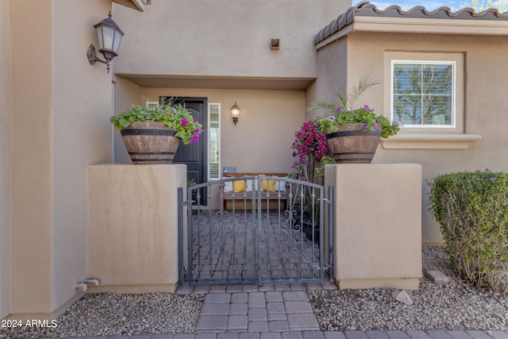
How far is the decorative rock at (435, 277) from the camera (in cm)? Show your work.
Edge pixels: (425, 276), (448, 277)
Physical span ≈ 25.0 cm
Span in the image = √((448 − 425)² + (277 − 276)²) = 23 px
Focal length ≈ 260 px
Distance from the camera = focal length × physical span ÷ span in the image = 260 × 25.0 ÷ 23 = 282.6 cm
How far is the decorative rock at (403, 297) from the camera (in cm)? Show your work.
Edge pixels: (391, 293), (412, 302)
Physical span ≈ 21.5 cm
Span in the image = √((412 − 391)² + (302 − 293)²) = 23 px
Distance from the camera = focal length × physical span ÷ span in the image = 260 × 21.5 ÷ 23 = 243.0 cm
